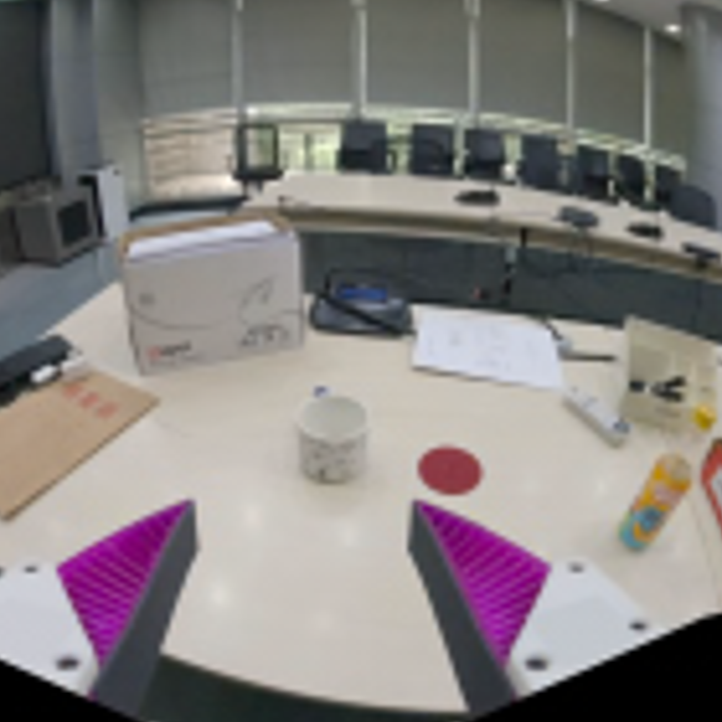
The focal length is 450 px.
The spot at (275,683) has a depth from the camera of 13.5 inches.
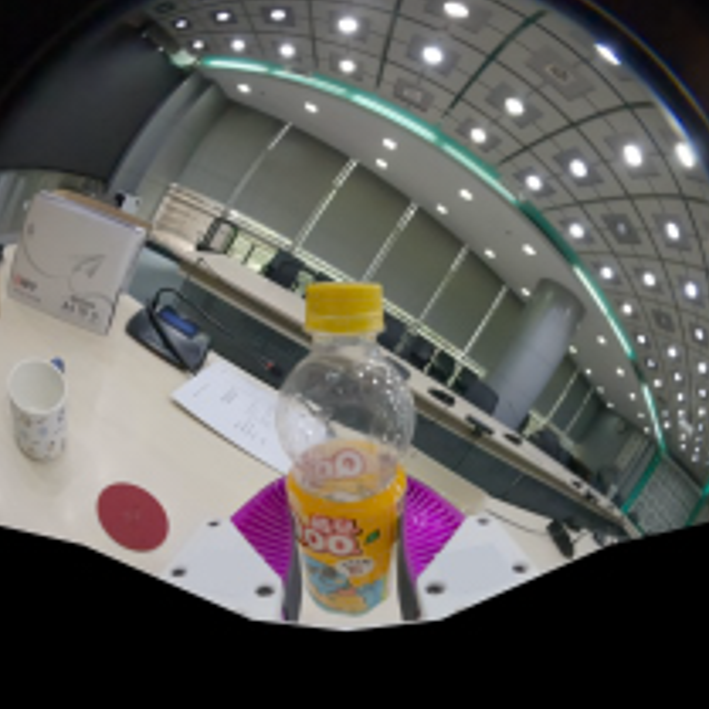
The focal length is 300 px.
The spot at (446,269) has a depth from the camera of 221.1 inches.
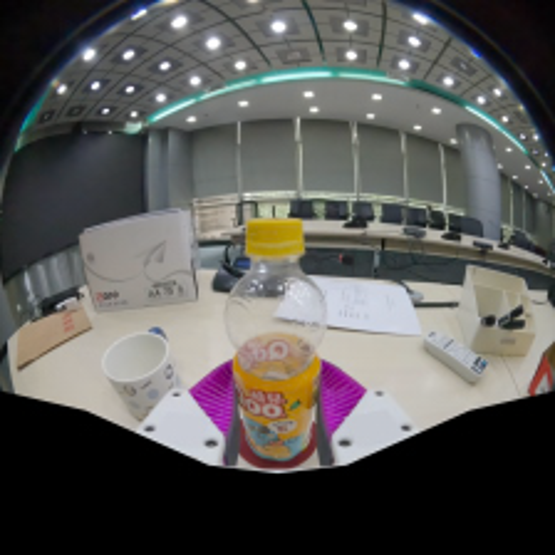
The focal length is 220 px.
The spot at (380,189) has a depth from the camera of 182.3 inches.
